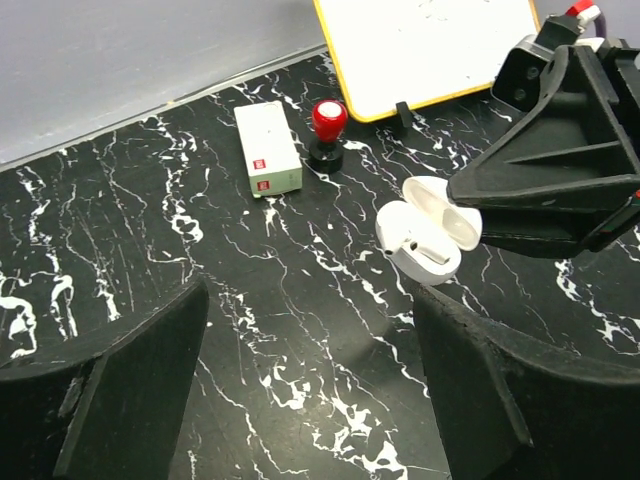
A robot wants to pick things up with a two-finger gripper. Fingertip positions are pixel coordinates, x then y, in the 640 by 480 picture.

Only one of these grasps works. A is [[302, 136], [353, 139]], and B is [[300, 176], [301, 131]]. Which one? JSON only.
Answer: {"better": "A", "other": "slips"}

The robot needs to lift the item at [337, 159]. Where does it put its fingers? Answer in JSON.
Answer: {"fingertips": [[302, 133], [354, 135]]}

